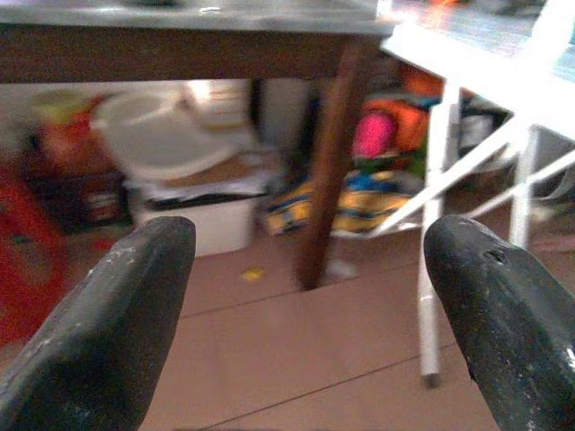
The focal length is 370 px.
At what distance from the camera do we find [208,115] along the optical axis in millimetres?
1075

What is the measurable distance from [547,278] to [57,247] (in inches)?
41.24

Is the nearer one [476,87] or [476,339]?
[476,339]

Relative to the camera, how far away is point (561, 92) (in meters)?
0.38

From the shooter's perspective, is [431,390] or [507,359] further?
[431,390]

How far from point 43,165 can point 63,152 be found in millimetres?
65

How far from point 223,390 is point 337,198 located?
1.654 ft

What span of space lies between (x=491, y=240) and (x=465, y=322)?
1.9 centimetres

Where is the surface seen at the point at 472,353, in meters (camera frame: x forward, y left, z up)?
(0.076, -0.038, -0.029)

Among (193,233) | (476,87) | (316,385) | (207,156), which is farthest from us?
(207,156)

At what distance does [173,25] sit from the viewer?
47.5cm

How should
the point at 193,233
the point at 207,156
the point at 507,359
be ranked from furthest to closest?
the point at 207,156 → the point at 193,233 → the point at 507,359

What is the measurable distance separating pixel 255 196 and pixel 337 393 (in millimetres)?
532

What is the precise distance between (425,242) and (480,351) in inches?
1.40

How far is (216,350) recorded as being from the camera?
2.870ft

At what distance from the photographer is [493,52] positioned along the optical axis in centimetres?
52.1

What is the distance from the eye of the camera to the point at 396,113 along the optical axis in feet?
3.75

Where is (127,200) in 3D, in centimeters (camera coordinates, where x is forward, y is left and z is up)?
(111.6, 50.7, 4.1)

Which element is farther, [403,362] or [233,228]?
[233,228]

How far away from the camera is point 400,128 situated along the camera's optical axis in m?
1.16

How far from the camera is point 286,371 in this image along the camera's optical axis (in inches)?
33.80

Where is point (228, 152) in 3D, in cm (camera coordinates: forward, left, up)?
(102.3, 17.8, 17.3)

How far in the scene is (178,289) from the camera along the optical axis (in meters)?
0.09
